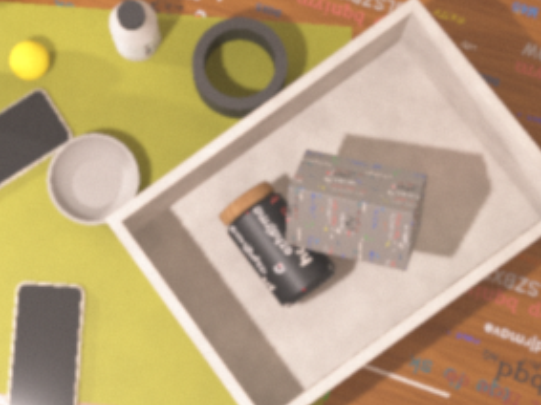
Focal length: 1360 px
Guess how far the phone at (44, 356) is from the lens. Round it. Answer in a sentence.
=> The range from the camera to the phone at (44, 356) is 5 feet.
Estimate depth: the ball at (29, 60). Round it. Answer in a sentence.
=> The estimated depth of the ball at (29, 60) from the camera is 5 feet.
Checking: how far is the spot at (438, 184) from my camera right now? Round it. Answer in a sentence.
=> The range from the camera to the spot at (438, 184) is 5 feet.
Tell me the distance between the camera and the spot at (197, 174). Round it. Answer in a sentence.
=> The scene depth at the spot at (197, 174) is 5 feet.
